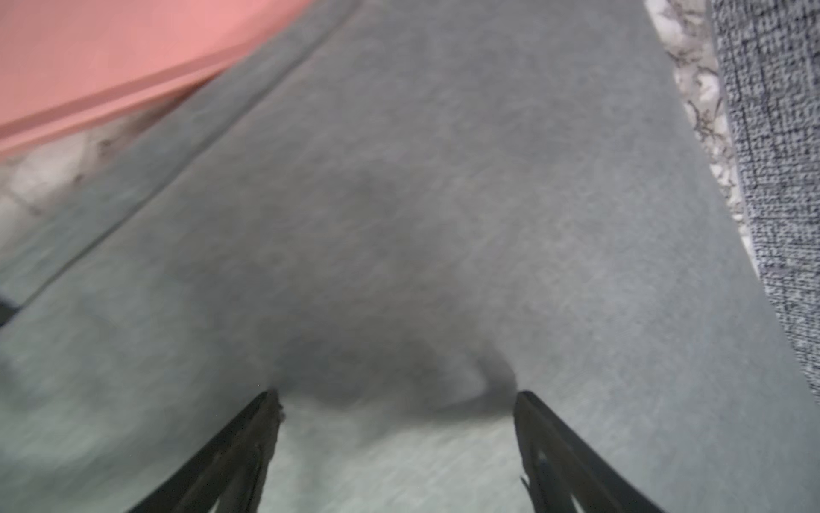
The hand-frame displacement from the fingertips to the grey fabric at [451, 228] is 0.016 m to the right, 0.049 m up and 0.033 m forward.
